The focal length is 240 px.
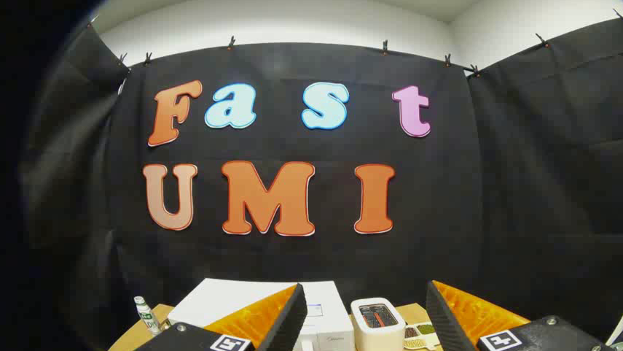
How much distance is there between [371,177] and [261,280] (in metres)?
0.599

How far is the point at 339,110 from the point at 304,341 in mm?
838

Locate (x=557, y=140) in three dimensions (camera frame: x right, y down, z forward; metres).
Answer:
(0.857, -0.171, 0.502)

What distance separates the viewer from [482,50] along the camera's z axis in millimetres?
996

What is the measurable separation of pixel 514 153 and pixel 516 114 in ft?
0.646

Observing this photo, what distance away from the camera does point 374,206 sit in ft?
2.763

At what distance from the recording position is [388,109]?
890 millimetres

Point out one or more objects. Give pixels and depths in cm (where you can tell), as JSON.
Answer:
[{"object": "white microwave", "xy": [318, 336], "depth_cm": 34.4}, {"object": "small white bottle", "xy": [146, 316]}, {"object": "white box-shaped appliance", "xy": [377, 328], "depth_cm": 43.3}]

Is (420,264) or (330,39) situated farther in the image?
(330,39)

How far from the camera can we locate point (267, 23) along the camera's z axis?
1.111 meters

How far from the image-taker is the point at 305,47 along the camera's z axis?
0.924 meters

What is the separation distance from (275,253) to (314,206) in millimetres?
241

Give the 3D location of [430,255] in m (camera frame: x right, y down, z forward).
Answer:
(0.462, 0.370, 0.815)

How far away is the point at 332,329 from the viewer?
35.0cm

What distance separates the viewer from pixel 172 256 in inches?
31.82

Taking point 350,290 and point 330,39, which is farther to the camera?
point 330,39

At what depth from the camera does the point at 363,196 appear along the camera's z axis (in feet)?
2.770
